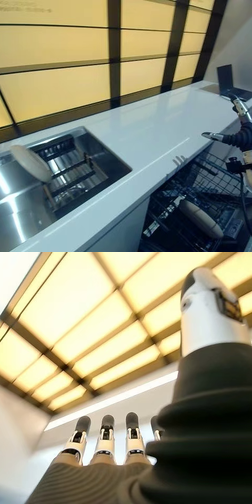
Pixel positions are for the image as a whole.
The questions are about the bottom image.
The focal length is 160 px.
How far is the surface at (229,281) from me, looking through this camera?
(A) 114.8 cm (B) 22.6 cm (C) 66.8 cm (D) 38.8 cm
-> C
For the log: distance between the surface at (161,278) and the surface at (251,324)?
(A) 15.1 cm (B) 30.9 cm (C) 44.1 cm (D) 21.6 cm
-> C
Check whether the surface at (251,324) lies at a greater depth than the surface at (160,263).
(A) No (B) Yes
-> B
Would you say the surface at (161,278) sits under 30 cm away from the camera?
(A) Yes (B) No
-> B
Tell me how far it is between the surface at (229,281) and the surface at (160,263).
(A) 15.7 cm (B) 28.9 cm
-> B
